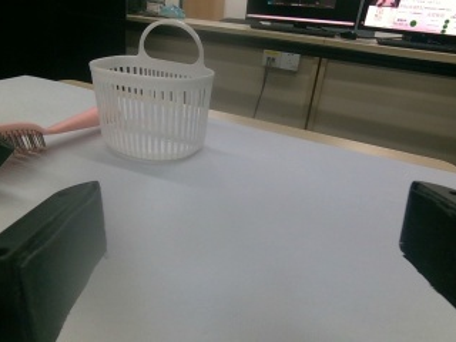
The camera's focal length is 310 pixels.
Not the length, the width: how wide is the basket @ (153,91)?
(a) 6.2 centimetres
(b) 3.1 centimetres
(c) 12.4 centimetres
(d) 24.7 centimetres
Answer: c
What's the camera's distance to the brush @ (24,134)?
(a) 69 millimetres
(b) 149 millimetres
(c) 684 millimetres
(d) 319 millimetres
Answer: d
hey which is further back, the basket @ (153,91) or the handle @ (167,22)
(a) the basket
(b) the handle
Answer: b
